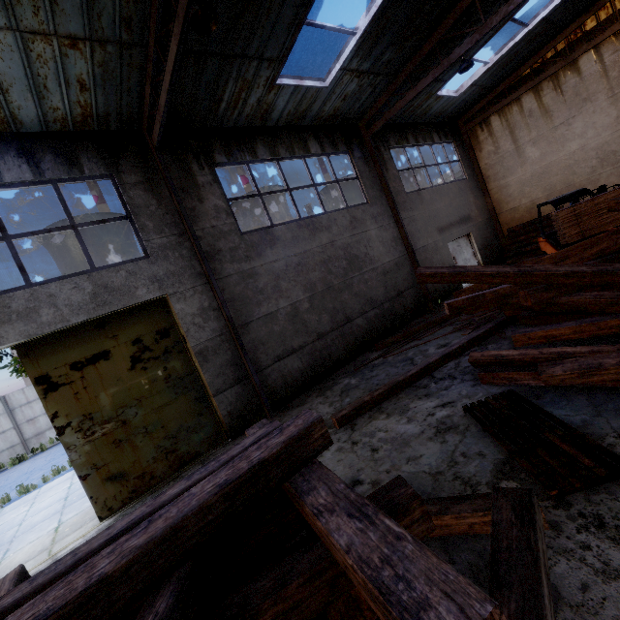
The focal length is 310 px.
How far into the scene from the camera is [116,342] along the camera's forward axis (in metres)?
6.80

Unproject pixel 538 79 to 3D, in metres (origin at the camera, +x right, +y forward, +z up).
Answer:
(10.06, 13.66, 10.14)

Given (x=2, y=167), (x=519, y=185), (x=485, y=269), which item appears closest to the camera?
(x=485, y=269)

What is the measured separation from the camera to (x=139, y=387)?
6.90 meters

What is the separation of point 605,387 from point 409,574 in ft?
15.7

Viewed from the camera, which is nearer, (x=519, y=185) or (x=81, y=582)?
(x=81, y=582)

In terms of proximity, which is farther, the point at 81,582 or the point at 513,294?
the point at 513,294

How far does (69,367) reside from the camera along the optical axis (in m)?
6.29

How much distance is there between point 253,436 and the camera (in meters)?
2.36

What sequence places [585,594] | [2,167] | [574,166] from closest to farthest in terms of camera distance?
[585,594] < [2,167] < [574,166]

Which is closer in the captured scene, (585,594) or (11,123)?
(585,594)

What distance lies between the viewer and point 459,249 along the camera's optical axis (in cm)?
1619

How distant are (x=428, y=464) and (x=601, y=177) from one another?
1633cm

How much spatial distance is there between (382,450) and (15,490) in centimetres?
1461

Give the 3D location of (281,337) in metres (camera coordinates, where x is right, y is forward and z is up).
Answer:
(-0.81, 8.78, -0.78)

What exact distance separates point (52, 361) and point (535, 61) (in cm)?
2046

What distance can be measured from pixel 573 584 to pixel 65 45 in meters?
9.39

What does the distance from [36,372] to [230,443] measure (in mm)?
4211

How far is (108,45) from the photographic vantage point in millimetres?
5543

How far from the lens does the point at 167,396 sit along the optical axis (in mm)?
7172

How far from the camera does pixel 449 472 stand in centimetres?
384

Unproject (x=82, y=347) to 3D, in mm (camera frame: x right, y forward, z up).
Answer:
(-4740, 6469, -778)

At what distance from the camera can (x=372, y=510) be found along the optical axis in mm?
1465
